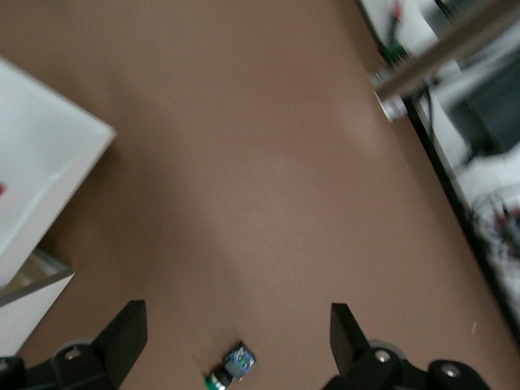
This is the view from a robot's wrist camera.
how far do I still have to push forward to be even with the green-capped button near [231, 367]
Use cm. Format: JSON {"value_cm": 27.8}
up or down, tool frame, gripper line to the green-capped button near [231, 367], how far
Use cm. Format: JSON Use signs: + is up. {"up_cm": -23.0}
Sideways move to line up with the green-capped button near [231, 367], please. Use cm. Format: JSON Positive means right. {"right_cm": -3.1}
